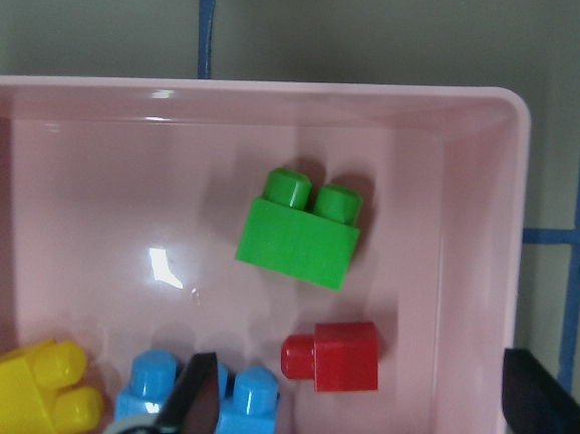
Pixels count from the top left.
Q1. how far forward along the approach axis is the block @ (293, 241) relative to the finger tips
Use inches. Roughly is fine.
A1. Approximately 5 inches

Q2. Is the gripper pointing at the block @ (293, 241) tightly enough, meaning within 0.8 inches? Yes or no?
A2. No

